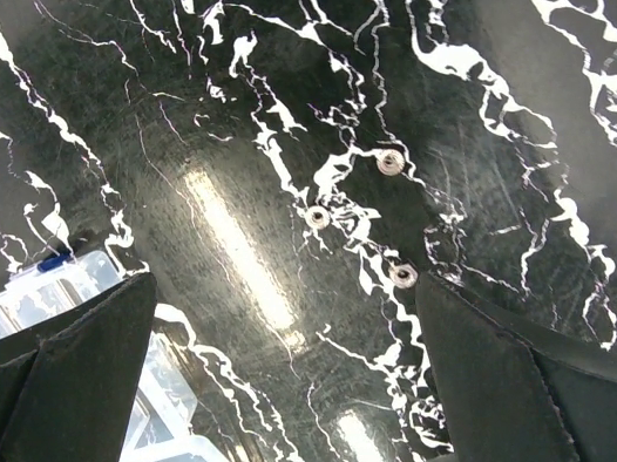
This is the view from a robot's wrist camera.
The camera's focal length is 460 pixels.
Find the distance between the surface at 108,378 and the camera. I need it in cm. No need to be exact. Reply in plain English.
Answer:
The surface at 108,378 appears at a camera distance of 11cm.
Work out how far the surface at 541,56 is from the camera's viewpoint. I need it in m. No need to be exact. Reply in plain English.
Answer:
The distance between the lens and the surface at 541,56 is 0.22m.
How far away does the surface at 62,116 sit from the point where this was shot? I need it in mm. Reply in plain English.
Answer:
The distance between the lens and the surface at 62,116 is 251mm.
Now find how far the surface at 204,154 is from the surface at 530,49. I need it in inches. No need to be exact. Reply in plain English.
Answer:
The direct distance between the surface at 530,49 and the surface at 204,154 works out to 7in.
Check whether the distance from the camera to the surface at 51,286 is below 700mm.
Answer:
Yes.
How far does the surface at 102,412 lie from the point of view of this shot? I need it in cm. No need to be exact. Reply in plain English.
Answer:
In this image, the depth of the surface at 102,412 is roughly 11cm.
